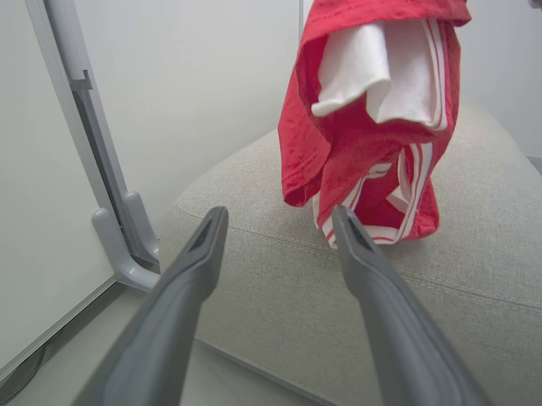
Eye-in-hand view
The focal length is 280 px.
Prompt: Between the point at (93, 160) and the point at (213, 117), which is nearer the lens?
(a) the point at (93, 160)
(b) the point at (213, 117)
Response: a

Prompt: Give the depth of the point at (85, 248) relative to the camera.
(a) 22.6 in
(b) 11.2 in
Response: a

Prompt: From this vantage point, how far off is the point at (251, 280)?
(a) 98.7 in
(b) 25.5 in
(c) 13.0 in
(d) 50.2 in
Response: c

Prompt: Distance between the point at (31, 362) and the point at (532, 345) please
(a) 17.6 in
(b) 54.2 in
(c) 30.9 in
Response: c

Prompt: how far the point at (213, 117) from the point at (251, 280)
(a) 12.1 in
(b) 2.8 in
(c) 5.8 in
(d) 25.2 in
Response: d

